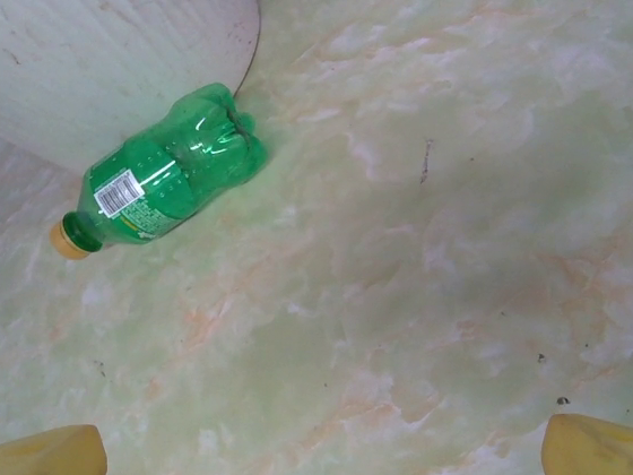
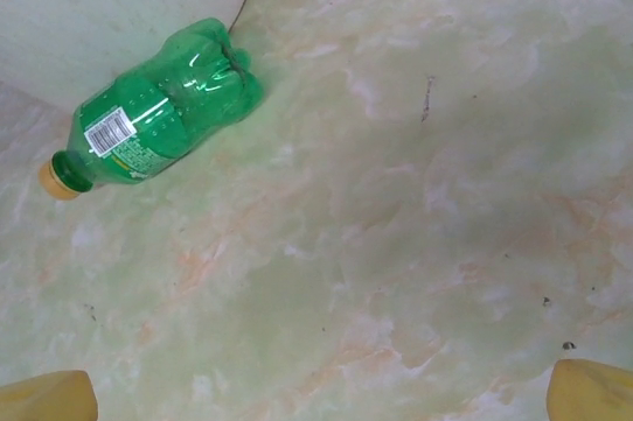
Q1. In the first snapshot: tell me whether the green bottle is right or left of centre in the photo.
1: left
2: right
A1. 1: left

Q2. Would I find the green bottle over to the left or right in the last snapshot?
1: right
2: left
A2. 2: left

